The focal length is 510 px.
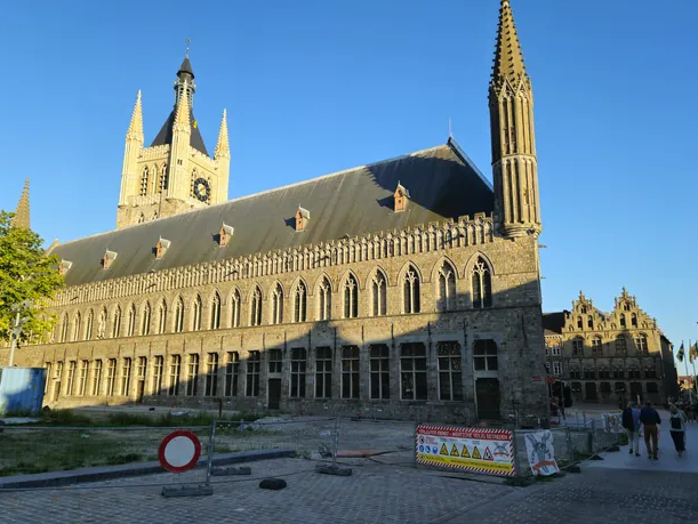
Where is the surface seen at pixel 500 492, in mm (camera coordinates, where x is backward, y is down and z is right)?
(-9827, 4457, 2934)

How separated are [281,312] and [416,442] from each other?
2422cm

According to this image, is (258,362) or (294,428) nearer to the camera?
(294,428)

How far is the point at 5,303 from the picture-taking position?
2486 cm

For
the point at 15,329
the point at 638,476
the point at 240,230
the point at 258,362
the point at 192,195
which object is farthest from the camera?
the point at 192,195

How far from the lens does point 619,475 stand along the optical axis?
1180 centimetres

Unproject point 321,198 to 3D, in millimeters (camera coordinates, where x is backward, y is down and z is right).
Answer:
(-40388, -5078, -2179)

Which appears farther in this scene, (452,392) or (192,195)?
(192,195)

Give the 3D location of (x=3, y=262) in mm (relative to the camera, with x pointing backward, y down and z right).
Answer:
(-23499, -1, -16021)

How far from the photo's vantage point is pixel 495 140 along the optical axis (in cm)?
3097

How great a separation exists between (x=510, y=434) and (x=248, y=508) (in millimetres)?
5965

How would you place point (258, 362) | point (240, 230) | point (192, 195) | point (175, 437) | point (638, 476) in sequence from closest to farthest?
point (175, 437), point (638, 476), point (258, 362), point (240, 230), point (192, 195)

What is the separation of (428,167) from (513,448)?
2727 centimetres

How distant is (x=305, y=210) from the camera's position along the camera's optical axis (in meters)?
39.4

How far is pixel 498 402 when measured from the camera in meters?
27.5

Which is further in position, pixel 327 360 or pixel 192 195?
pixel 192 195

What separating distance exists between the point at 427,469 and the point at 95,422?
51.4 feet

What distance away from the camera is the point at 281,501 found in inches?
341

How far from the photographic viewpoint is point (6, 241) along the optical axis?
2514cm

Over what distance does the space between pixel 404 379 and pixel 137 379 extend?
24709mm

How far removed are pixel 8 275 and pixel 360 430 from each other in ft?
61.0

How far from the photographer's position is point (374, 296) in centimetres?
3272

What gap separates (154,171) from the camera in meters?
70.2
